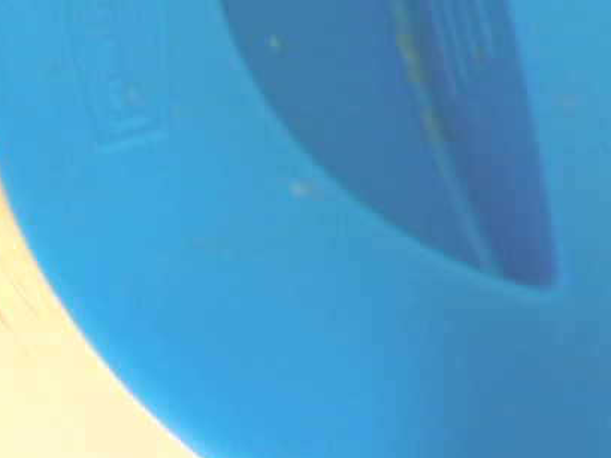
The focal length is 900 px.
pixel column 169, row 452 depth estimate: 15.7 inches.
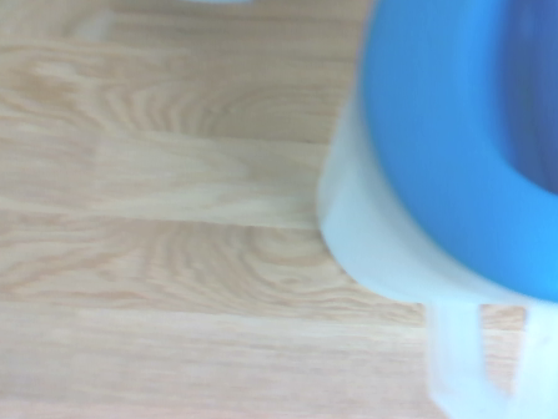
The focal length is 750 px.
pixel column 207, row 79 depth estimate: 17.6 inches.
